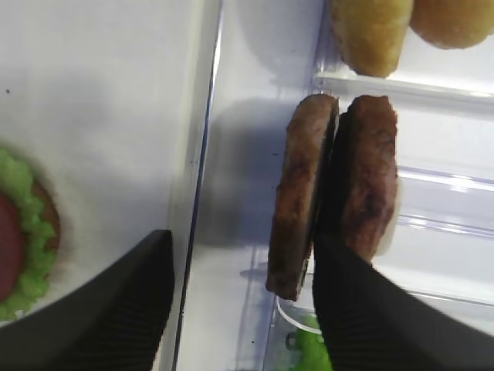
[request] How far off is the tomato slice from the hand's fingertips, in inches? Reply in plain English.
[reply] Straight-line range from the fingertips to the tomato slice: 6.3 inches.
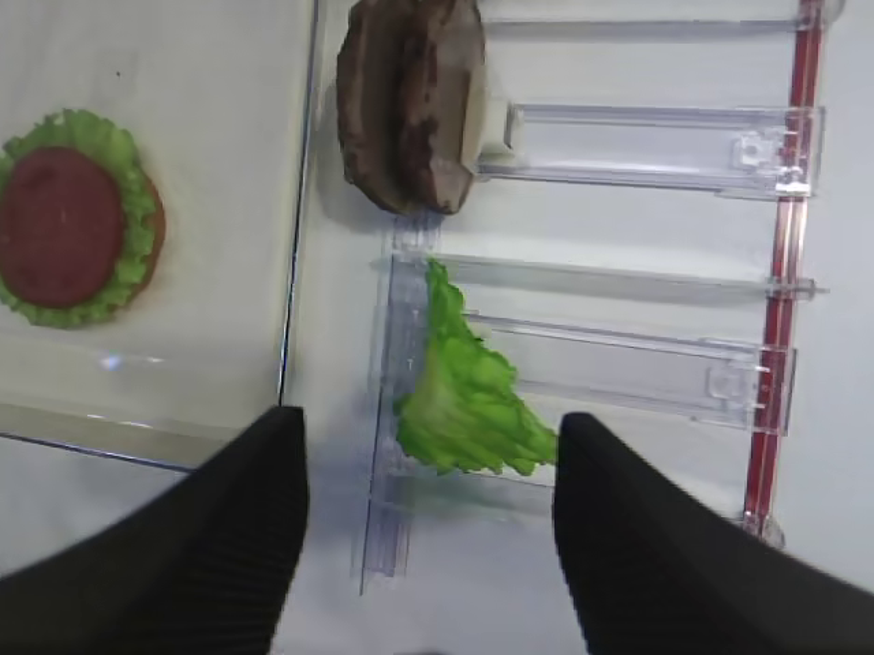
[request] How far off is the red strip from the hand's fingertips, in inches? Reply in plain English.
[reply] Straight-line range from the fingertips to the red strip: 8.9 inches.
